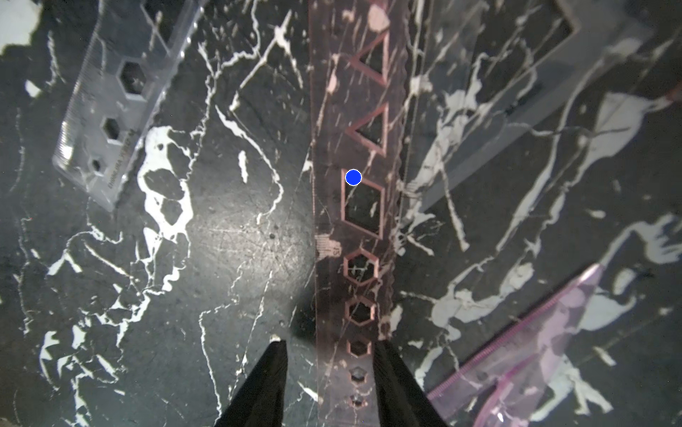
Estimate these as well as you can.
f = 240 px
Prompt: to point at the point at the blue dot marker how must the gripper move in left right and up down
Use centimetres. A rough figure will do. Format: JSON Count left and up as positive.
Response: {"left_cm": 0, "up_cm": 6}

